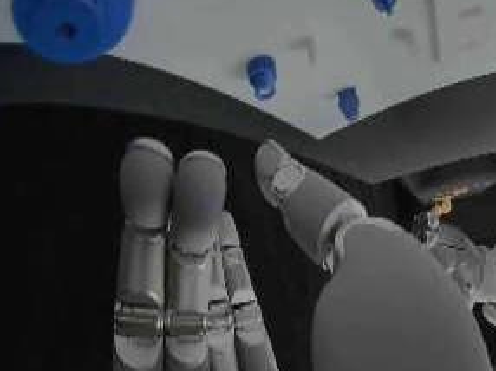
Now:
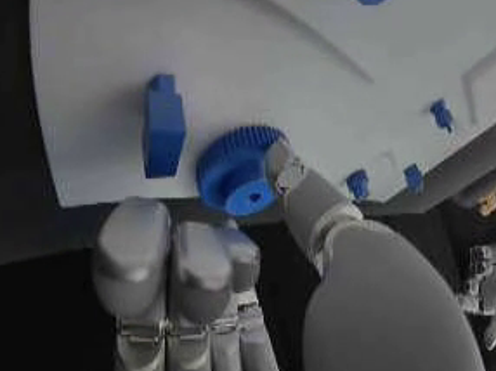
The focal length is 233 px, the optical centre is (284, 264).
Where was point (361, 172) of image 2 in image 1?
[268, 59]
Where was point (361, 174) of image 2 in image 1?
[267, 61]
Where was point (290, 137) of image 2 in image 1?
out of view
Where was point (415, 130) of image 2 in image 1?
[347, 17]
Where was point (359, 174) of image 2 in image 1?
[265, 60]
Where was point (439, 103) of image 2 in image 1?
out of view
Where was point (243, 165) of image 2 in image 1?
out of view
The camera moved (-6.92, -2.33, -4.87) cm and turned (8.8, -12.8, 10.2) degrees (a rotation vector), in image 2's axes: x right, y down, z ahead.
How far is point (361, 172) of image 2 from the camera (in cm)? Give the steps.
Match in image 1: (268, 59)
Lens distortion: too large to triangulate
Depth ~ 20.8 cm
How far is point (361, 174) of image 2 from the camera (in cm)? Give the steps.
Match in image 1: (267, 61)
Lens distortion: too large to triangulate
Depth ~ 20.8 cm
